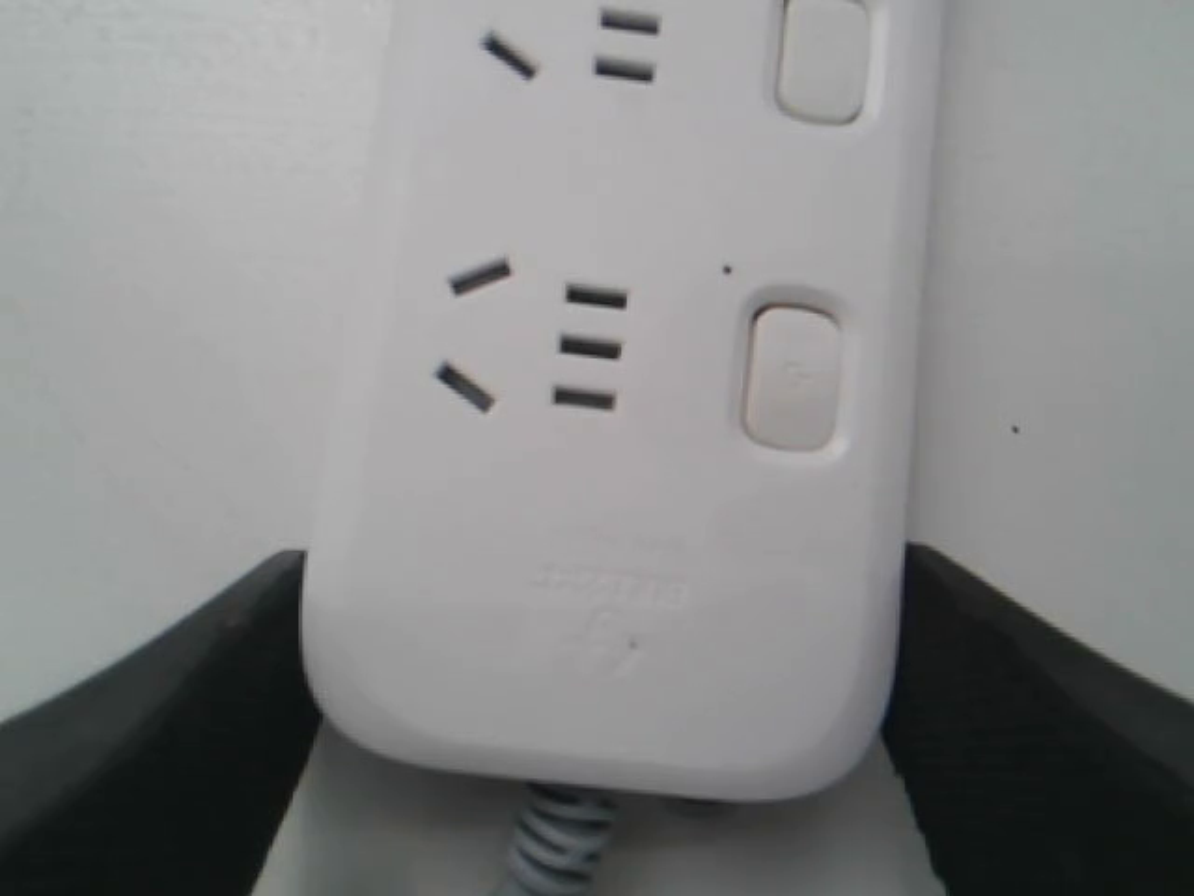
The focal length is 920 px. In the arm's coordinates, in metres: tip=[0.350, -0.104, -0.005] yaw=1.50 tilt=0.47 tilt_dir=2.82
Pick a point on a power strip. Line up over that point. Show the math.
Power strip: pixel (616, 467)
Where the gripper would land: (606, 651)
Error right in the picture: about -0.002 m
Error up in the picture: about 0.023 m
Picture right, in the arm's axes = (cos(yaw), sin(yaw)) = (cos(1.50), sin(1.50)) = (0.071, 0.997)
Picture up, in the arm's axes = (-sin(yaw), cos(yaw)) = (-0.997, 0.071)
Move = error right * picture right + error up * picture up = -0.002 * (0.071, 0.997) + 0.023 * (-0.997, 0.071) = (-0.023, 0.000) m
Goal = tip + move = (0.350, -0.104) + (-0.023, 0.000) = (0.327, -0.104) m
Distance to move = sqrt((-0.023)^2 + 0.000^2) = 0.023 m
Lined up before moving (within 0.02 m)? 0.023 >= 0.02, so no
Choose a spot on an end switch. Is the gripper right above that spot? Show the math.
End switch: pixel (793, 374)
Where the gripper would land: (606, 651)
Error right in the picture: about 0.020 m
Error up in the picture: about 0.034 m
Picture right, in the arm's axes = (cos(yaw), sin(yaw)) = (cos(1.50), sin(1.50)) = (0.071, 0.997)
Picture up, in the arm's axes = (-sin(yaw), cos(yaw)) = (-0.997, 0.071)
Move = error right * picture right + error up * picture up = 0.020 * (0.071, 0.997) + 0.034 * (-0.997, 0.071) = (-0.032, 0.022) m
Goal = tip + move = (0.350, -0.104) + (-0.032, 0.022) = (0.318, -0.082) m
Distance to move = sqrt((-0.032)^2 + 0.022^2) = 0.039 m
Lined up (within 0.02 m)? 0.039 >= 0.02, so no
